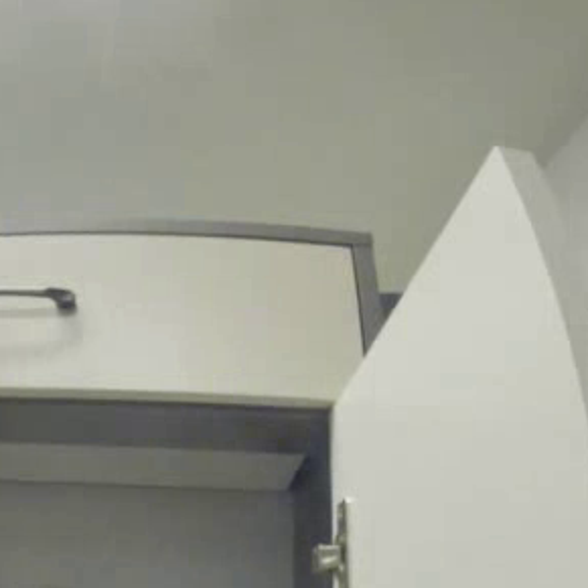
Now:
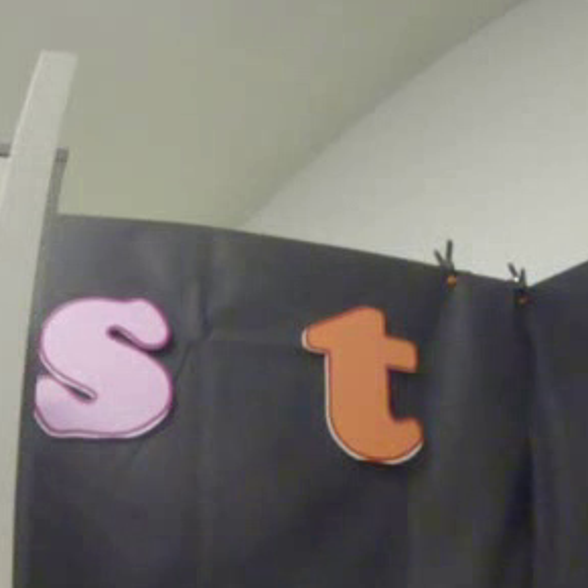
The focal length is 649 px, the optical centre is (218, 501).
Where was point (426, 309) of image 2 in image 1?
out of view
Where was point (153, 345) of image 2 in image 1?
hidden
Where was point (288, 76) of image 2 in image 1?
[467, 124]
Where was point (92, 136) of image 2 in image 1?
[284, 202]
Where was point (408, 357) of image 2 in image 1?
out of view
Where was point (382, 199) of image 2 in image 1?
[587, 246]
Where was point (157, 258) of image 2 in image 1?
hidden
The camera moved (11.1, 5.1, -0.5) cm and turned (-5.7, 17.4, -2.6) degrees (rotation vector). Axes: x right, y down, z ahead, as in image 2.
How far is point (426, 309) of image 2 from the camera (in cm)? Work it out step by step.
In image 1: out of view, so can't triangulate
Estimated depth ≈ 92.4 cm
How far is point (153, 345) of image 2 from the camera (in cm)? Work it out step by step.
In image 1: hidden, so can't triangulate
Estimated depth ≈ 80.3 cm
